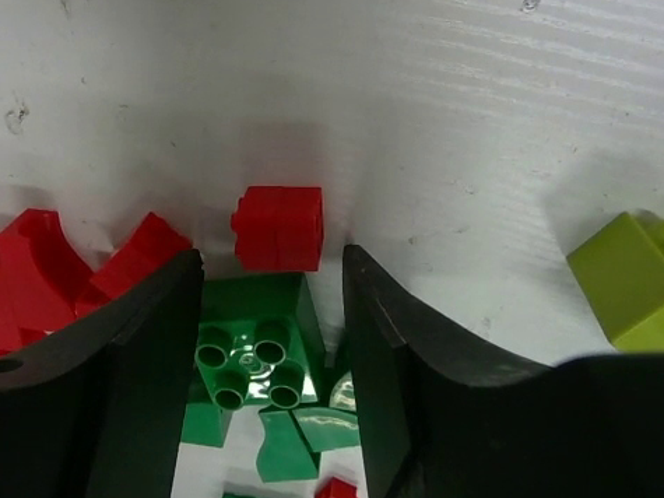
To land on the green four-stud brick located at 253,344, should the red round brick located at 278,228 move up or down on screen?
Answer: down
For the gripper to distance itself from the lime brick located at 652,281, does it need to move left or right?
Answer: left
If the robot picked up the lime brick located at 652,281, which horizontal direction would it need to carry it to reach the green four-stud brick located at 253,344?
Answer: left
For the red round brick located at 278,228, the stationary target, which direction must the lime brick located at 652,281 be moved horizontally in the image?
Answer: left
